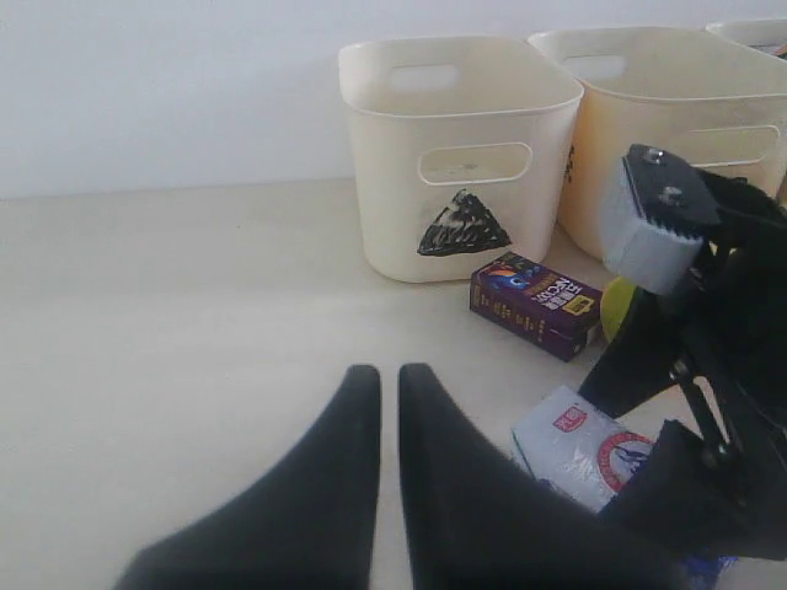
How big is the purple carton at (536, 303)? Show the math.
Physical size ≈ 9.2 cm
Edges: (476, 273), (596, 333)
Size in pixels = √((596 - 476)² + (333 - 273)²) = 134 px
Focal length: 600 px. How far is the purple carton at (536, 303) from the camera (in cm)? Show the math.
Depth = focal length · physical size / size in pixels = 600 · 9.2 / 134 = 41.2 cm
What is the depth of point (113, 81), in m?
0.60
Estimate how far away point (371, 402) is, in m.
0.10
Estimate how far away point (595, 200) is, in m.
0.48
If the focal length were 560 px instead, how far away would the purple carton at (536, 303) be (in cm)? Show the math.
Depth = focal length · physical size / size in pixels = 560 · 9.2 / 134 = 38.4 cm
